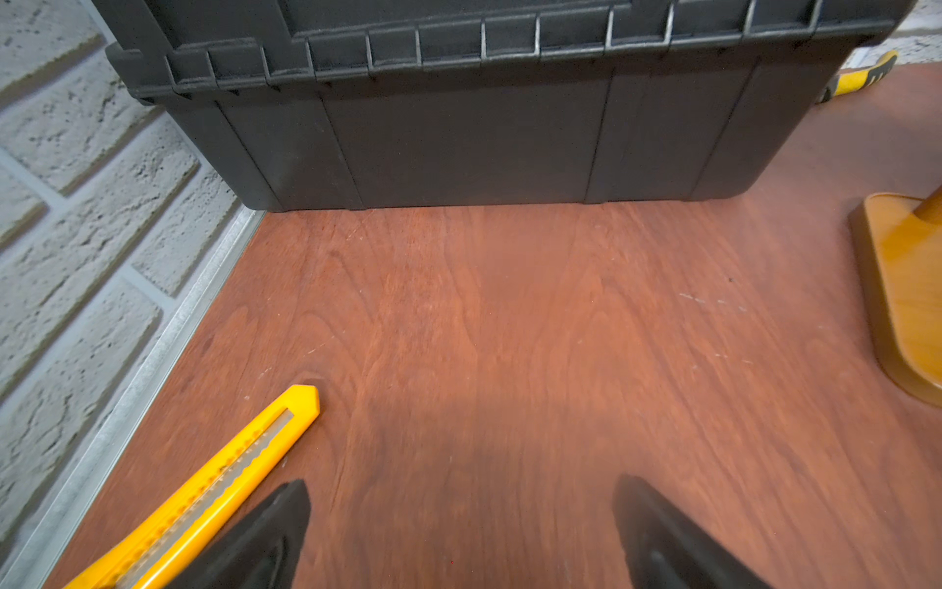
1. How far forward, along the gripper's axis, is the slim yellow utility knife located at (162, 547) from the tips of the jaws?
about 19 mm
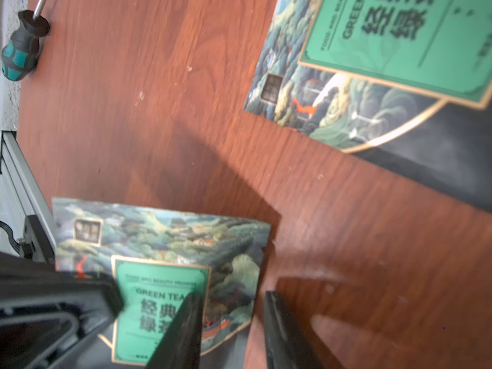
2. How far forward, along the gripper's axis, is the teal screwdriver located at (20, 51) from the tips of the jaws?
about 225 mm
